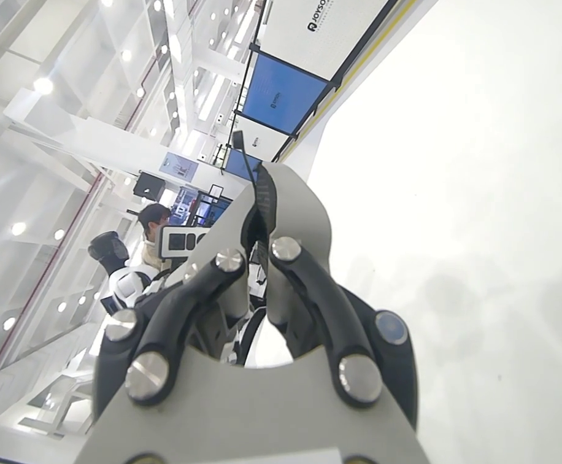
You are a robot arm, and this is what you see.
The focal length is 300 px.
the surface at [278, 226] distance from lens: 0.10 meters
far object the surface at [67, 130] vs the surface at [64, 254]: the surface at [64, 254]
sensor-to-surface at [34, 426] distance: 5.28 meters
